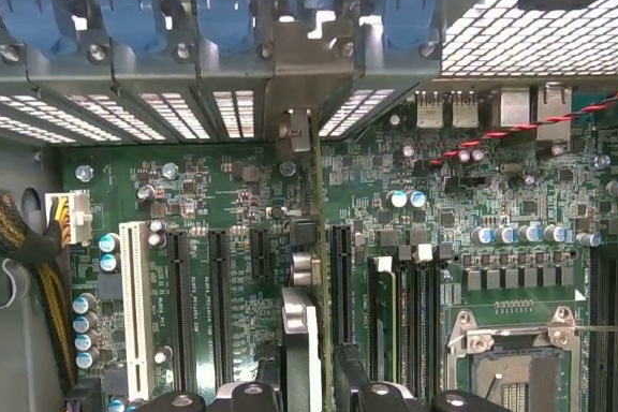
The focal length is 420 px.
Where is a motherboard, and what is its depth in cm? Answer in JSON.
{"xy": [457, 256], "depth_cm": 22.4}
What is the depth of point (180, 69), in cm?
10.4
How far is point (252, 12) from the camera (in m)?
0.098
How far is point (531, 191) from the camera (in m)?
0.225
